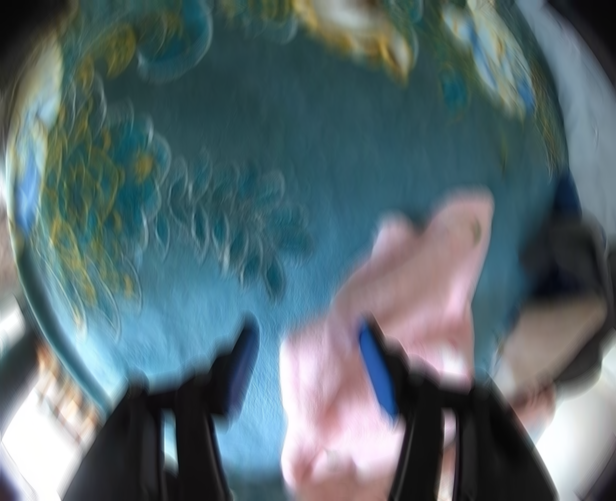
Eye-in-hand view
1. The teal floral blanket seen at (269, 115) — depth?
0.130 meters.
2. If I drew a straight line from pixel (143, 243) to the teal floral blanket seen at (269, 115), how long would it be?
0.116 meters.
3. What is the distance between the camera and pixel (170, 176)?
0.120 meters.
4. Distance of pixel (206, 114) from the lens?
0.117 meters.
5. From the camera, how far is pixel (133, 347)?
0.144 meters.
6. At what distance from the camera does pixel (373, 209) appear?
0.166 meters.
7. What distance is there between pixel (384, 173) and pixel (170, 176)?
0.148 meters.
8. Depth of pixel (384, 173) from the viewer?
0.162 meters.
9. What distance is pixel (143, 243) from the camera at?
0.126 meters.
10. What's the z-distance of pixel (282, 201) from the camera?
0.146 meters.
